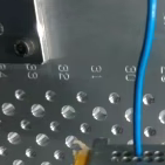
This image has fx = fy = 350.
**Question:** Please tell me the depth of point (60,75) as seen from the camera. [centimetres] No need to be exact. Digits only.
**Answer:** 21

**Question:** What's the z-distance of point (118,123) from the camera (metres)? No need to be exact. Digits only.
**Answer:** 0.20

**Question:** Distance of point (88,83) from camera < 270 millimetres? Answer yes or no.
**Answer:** yes

